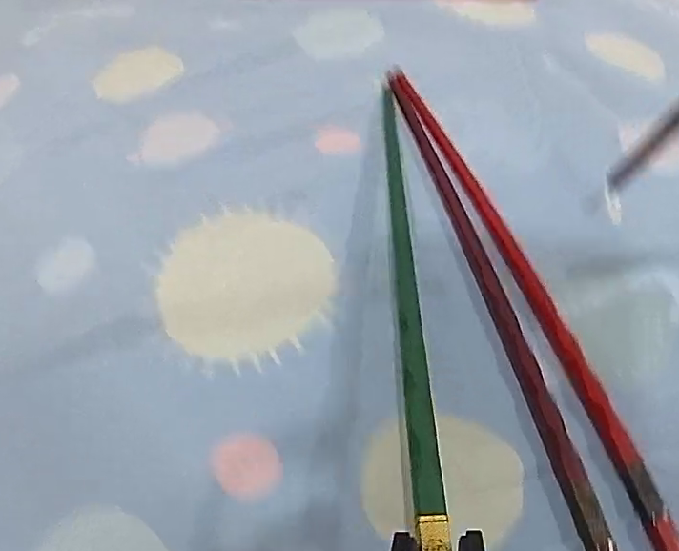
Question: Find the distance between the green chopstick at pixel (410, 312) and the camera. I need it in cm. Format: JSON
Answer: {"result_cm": 17.6}

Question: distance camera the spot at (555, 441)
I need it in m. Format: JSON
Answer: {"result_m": 0.162}

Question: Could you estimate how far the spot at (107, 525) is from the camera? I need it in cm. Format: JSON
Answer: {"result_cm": 15.1}

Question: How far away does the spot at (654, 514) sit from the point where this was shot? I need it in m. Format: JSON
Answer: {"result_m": 0.146}

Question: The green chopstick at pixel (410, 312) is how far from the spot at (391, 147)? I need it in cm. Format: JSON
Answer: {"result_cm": 8.8}

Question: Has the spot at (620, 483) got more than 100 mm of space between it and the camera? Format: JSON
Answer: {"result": true}

